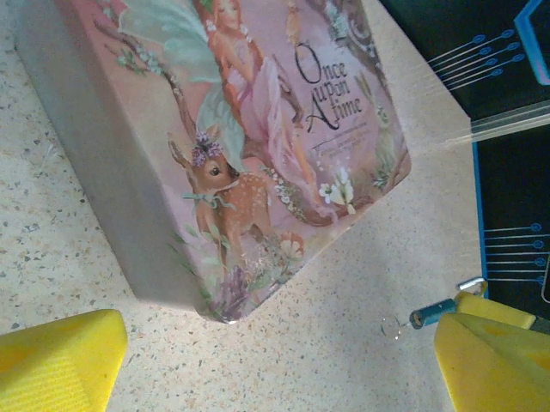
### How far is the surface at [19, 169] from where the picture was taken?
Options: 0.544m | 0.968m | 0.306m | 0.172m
0.172m

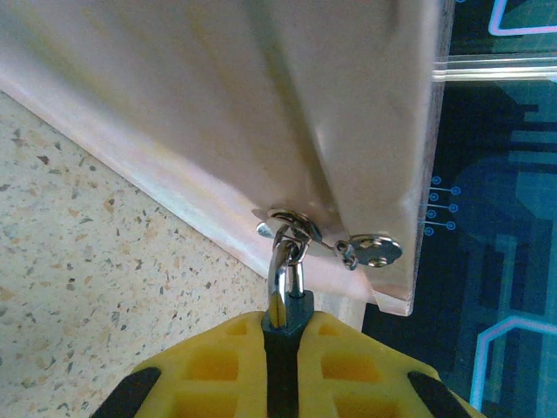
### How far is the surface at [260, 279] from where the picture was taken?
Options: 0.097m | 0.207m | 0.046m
0.207m

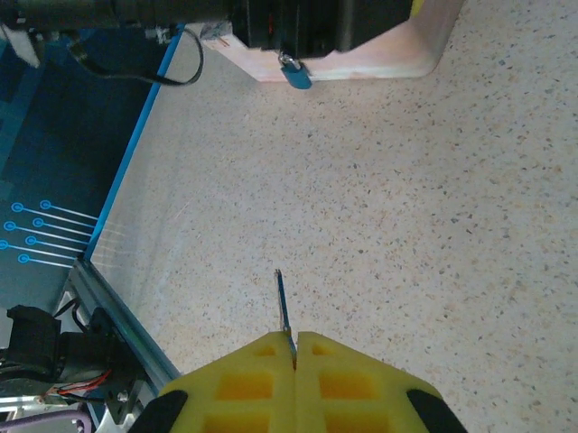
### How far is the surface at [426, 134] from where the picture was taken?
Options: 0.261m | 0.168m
0.261m

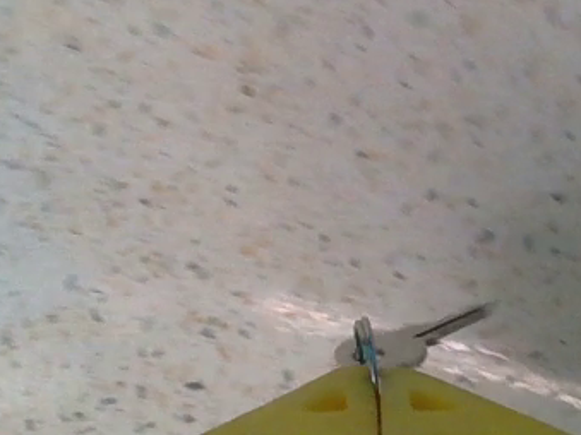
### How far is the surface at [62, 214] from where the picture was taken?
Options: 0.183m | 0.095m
0.183m

